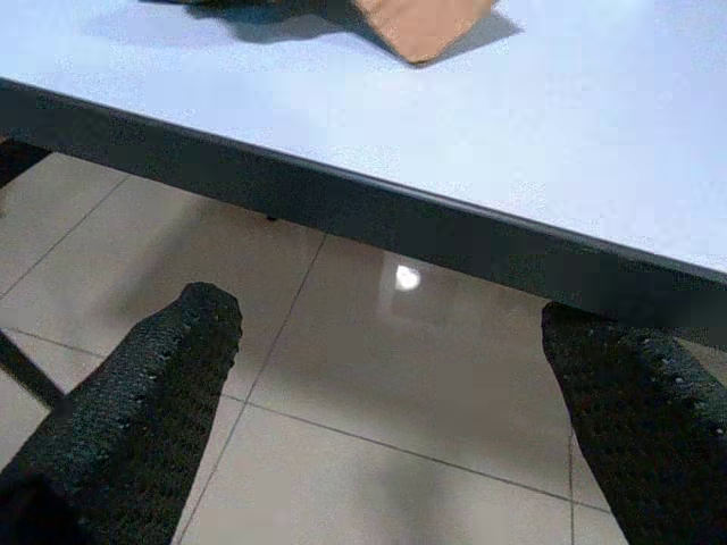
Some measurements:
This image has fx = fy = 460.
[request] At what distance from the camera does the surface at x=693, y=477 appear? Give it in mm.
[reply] 60 millimeters
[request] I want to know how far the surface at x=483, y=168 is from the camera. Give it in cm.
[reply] 9.8 centimeters
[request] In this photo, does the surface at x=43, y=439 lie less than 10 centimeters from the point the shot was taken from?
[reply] yes
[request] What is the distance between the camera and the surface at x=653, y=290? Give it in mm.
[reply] 76 millimeters
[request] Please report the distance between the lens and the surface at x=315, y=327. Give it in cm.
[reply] 90.2 centimeters
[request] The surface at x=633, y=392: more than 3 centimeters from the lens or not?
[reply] yes
